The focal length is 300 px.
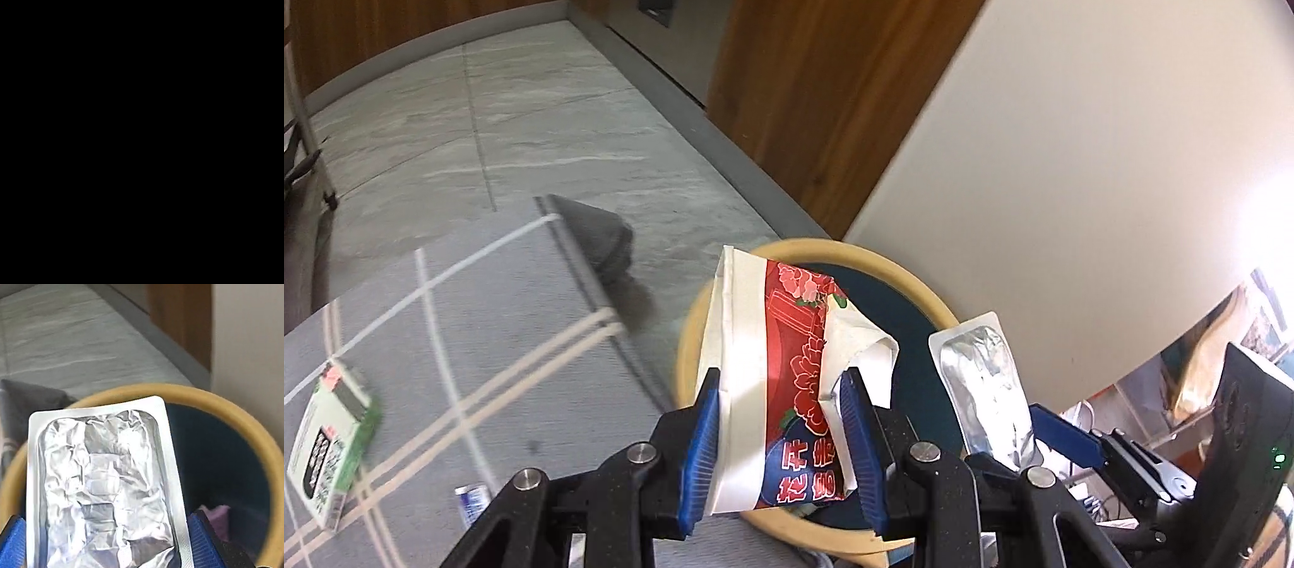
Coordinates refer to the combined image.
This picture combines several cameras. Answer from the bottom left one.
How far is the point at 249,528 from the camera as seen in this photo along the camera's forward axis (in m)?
0.286

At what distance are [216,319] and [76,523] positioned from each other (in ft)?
0.916

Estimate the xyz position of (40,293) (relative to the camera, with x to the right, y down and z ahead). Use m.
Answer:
(-0.506, -0.698, 1.366)

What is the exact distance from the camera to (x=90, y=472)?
0.394ft

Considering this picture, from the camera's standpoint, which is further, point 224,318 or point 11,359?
point 11,359

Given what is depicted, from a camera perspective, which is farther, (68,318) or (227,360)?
(68,318)

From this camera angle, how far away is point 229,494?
1.100 feet

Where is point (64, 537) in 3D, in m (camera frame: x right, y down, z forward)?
(-0.030, 0.043, 0.106)

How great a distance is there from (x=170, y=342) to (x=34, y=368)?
1.408 ft

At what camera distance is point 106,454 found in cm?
12.5

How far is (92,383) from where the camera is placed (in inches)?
30.48

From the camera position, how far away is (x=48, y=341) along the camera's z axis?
976mm

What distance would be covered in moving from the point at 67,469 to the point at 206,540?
6.4 cm

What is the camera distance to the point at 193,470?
14.42 inches

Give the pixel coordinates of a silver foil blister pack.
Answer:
(106, 503)

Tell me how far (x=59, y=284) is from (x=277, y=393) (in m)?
1.474

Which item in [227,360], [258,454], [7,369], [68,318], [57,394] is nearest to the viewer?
[258,454]

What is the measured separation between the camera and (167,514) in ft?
0.369
